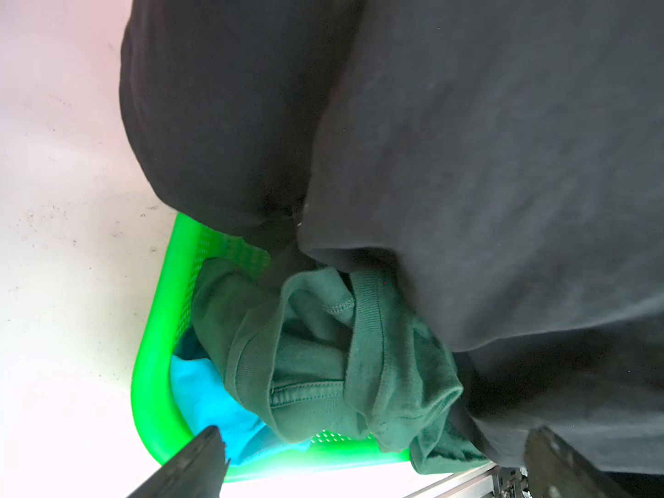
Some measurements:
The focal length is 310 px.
Which way should the turquoise t-shirt located at 212,399 be pushed to move it toward the nearest side edge of the photo, right or left?
left
Which border of the frame, left or right, lies nearest the turquoise t-shirt located at 212,399?
left
